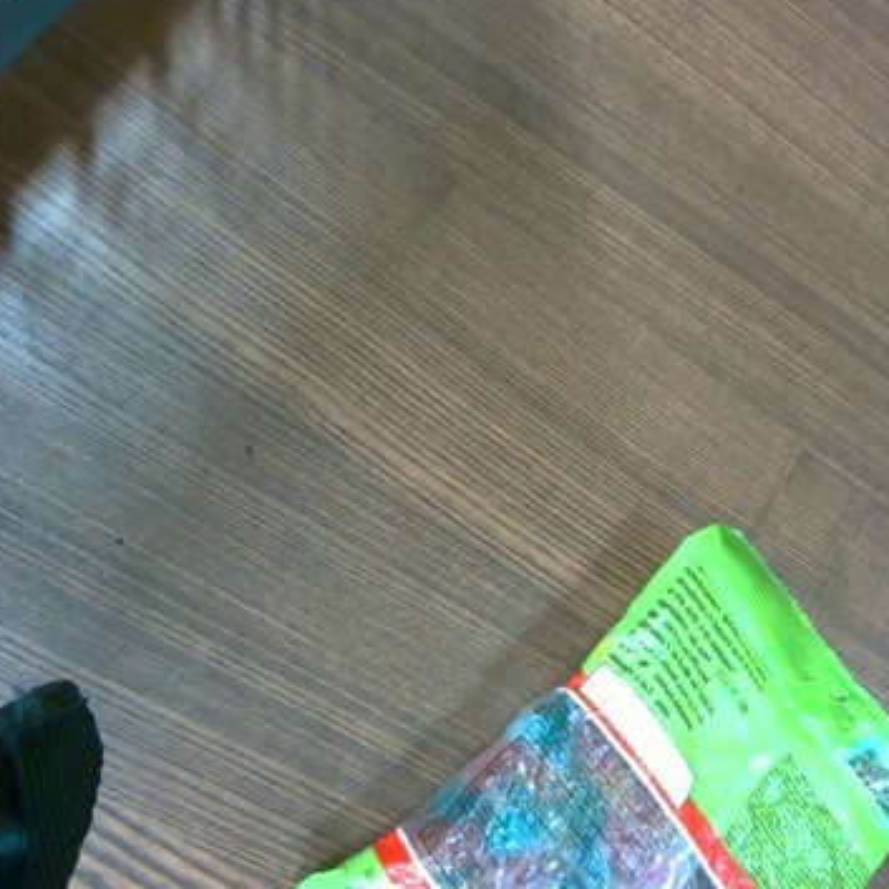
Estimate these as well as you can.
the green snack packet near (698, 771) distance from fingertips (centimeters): 18.8
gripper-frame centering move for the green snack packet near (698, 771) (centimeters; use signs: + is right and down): 6.1, 13.6
